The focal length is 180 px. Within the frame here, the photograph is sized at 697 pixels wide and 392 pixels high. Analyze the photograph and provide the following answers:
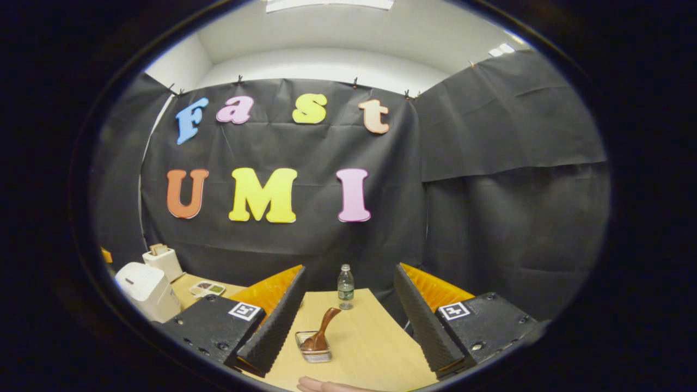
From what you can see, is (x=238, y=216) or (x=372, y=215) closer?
(x=238, y=216)

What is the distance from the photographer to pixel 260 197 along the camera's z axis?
31.32 inches

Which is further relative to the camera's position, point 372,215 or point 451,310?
point 372,215

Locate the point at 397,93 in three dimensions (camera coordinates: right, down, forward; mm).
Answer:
(369, -907, 1065)

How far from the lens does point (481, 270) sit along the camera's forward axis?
0.56 meters

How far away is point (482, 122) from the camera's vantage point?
601 millimetres

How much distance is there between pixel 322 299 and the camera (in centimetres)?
63.5

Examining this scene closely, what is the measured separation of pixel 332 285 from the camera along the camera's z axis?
0.83 meters

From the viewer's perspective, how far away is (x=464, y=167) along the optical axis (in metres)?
0.73

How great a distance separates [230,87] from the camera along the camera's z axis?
2.294 ft

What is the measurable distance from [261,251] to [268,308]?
813 millimetres

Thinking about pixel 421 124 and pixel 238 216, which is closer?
pixel 238 216

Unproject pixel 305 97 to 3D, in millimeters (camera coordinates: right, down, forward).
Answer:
(-263, -693, 864)

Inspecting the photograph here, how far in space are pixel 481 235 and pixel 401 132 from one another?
0.82 metres

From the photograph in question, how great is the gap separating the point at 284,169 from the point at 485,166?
3.238 feet

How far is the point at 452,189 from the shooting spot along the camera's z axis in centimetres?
80.1

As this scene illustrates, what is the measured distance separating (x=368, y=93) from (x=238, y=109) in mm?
853

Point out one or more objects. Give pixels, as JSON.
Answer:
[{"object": "table", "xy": [370, 348]}]
